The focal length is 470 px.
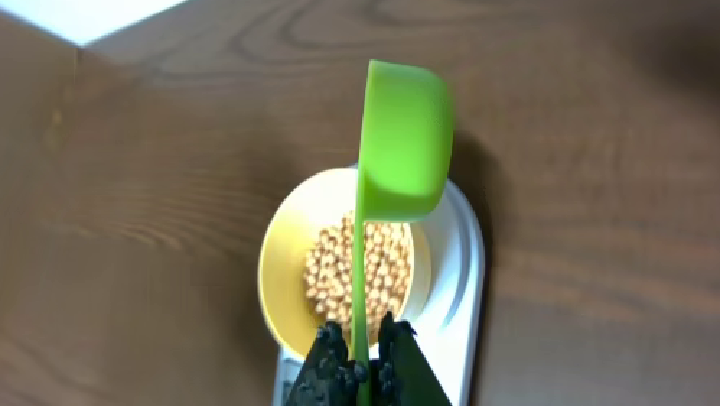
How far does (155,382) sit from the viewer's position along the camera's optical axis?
49.5cm

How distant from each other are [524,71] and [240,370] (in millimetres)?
345

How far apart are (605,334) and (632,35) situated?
184 millimetres

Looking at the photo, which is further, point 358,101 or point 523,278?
point 358,101

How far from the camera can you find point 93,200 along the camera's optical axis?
689mm

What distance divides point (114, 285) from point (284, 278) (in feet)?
1.25

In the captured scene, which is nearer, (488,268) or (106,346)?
(488,268)

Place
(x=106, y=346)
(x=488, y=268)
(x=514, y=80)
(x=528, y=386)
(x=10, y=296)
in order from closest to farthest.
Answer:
(x=528, y=386) < (x=488, y=268) < (x=514, y=80) < (x=106, y=346) < (x=10, y=296)

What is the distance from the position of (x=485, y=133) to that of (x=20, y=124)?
2.817 ft

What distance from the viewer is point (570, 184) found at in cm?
29.4

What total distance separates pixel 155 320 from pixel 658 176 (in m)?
0.50

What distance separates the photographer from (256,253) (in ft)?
1.47

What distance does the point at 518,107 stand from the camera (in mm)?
326

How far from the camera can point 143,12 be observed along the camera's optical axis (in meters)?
0.72

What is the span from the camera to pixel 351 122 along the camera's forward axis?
416mm

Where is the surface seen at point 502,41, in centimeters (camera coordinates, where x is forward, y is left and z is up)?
(34.5, -10.5, 11.9)

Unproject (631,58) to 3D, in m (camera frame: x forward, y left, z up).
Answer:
(0.292, -0.168, 0.090)

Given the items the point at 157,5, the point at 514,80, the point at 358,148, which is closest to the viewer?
the point at 514,80

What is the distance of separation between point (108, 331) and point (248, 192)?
0.920ft

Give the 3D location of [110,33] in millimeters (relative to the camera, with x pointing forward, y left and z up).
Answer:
(811, 440, 298)

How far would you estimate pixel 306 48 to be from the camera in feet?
1.56

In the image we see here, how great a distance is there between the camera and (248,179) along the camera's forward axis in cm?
48.1

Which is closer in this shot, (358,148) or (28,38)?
(358,148)
